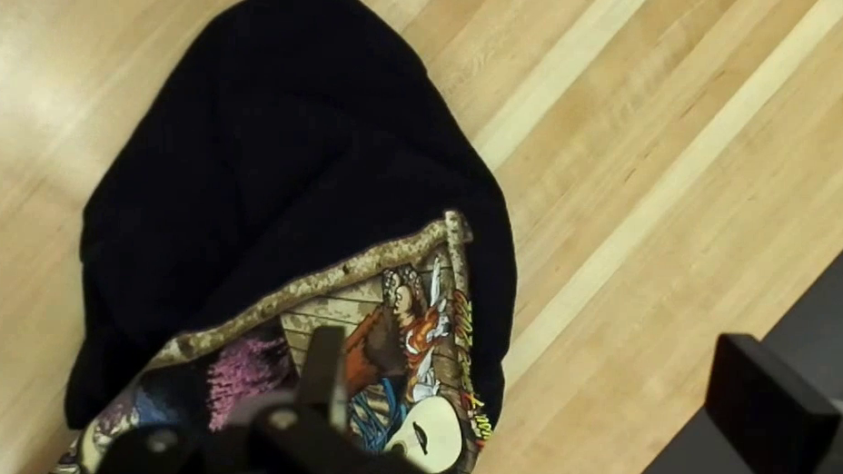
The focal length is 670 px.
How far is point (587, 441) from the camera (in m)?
0.531
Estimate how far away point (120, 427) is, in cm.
33.2
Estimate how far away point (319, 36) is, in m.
0.344
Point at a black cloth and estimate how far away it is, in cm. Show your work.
Location: (298, 154)
Endpoints: (91, 197), (499, 189)
Size in the image = sqrt((499 - 91)**2 + (197 - 189)**2) = 408 px
Real size ~ 22.7 cm
Distance from the camera = focal length * real size / size in the image = 670 * 22.7 / 408 = 37.3 cm
